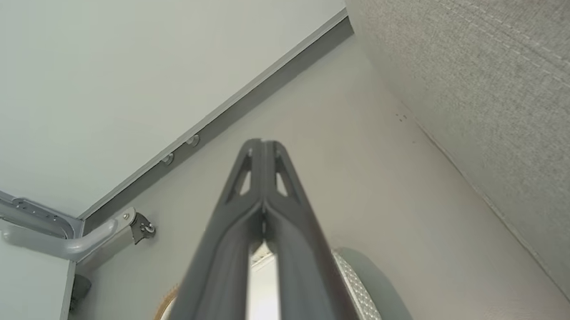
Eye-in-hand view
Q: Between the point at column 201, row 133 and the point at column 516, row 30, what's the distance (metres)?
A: About 0.787m
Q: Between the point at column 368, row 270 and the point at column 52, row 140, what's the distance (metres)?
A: About 0.677m
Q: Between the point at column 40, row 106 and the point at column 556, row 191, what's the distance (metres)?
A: About 0.788m
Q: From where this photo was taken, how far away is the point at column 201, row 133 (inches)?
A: About 35.5in
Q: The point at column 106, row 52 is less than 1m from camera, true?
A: Yes
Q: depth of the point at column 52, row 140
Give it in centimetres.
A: About 71.6cm
